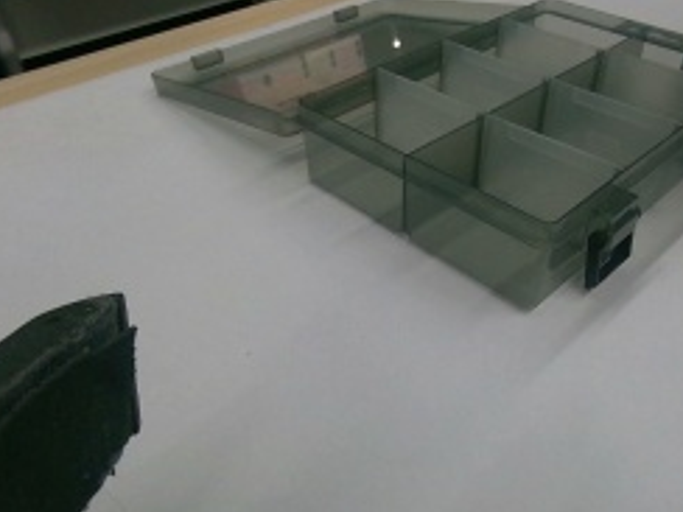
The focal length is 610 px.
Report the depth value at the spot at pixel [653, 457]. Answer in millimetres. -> About 174 millimetres.
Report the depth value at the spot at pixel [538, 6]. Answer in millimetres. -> About 359 millimetres.
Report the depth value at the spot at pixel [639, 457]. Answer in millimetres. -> About 175 millimetres.
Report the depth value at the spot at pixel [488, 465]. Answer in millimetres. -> About 175 millimetres.
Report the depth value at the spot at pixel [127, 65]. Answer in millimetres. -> About 411 millimetres.
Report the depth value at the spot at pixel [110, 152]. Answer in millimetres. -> About 321 millimetres.
